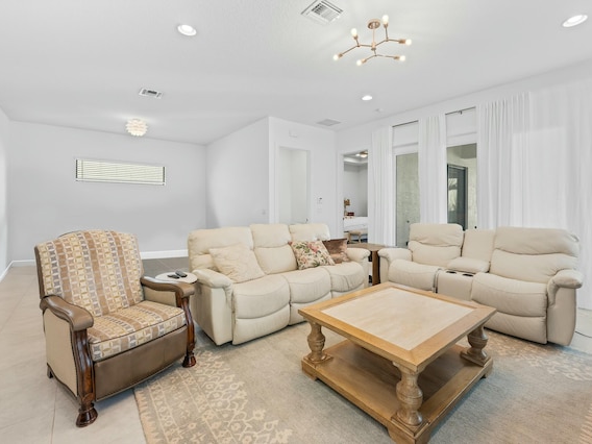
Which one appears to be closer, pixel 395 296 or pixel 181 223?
pixel 395 296

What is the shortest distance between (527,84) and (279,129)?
145 inches

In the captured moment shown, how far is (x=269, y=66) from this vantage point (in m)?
3.36

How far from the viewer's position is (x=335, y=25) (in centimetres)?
257

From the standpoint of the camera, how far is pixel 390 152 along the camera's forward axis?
205 inches

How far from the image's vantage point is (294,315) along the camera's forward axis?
2907 millimetres

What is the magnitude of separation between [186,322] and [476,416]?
1965 millimetres

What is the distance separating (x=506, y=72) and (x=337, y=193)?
3424mm

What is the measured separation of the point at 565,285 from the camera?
230cm

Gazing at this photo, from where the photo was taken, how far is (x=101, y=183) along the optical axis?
21.1 ft

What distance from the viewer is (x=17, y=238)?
573 cm

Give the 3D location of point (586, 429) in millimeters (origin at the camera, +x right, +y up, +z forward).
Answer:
(1568, -1122, 1510)

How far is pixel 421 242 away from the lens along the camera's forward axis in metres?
3.98

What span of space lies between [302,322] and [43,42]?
3.76 meters

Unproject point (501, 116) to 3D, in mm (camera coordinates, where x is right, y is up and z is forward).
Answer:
(2797, 1436, 3835)

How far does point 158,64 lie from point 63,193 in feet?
14.4

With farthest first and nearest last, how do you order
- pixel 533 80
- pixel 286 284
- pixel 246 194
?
pixel 246 194 > pixel 533 80 > pixel 286 284

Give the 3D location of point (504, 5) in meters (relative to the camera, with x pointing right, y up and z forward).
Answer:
(1.70, 1.76, 2.30)

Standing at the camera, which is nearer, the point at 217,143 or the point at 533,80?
the point at 533,80

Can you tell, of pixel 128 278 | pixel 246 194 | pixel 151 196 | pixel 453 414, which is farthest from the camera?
pixel 151 196

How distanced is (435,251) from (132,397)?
3498 mm

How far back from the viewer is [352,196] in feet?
32.6

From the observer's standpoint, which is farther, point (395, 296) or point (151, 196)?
point (151, 196)
